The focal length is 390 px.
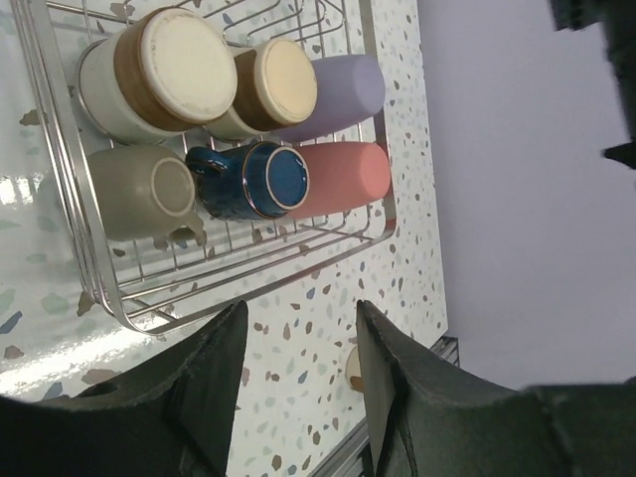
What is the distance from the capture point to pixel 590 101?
641mm

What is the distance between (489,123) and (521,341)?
441 mm

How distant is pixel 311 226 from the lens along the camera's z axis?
1.610 feet

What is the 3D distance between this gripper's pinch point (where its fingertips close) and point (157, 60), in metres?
0.166

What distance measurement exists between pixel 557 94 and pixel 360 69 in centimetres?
51.1

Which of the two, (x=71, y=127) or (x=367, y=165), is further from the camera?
(x=367, y=165)

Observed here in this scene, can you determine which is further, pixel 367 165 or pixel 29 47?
pixel 367 165

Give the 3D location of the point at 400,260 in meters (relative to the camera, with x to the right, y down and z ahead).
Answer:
(0.134, 0.034, 0.679)

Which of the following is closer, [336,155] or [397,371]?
[397,371]

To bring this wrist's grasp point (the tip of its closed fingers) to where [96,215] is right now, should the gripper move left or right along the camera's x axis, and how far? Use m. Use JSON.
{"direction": "left", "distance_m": 0.107}

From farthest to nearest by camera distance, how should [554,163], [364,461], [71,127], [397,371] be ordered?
[554,163] → [364,461] → [71,127] → [397,371]

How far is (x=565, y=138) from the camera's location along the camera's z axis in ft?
2.208

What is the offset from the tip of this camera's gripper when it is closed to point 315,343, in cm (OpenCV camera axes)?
(-0.3, 10.6, 34.8)

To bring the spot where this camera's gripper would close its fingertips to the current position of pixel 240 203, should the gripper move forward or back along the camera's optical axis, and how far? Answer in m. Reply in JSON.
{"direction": "forward", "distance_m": 0.157}

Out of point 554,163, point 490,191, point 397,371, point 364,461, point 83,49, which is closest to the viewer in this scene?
point 397,371

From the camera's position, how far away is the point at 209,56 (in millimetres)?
240

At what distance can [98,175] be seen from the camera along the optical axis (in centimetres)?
24.3

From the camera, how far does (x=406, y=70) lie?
70.1 centimetres

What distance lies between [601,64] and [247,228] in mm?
636

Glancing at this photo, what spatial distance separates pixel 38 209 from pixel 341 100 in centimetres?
25.0

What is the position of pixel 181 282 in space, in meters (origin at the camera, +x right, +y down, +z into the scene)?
(-0.129, 0.037, 0.350)

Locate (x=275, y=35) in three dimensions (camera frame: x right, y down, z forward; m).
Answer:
(-0.056, -0.236, 0.440)

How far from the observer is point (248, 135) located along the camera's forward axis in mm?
334

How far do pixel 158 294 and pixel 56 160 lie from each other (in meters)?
0.129

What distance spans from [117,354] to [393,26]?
64.9 cm

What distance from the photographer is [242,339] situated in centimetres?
13.8

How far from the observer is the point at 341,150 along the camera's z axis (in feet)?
1.165
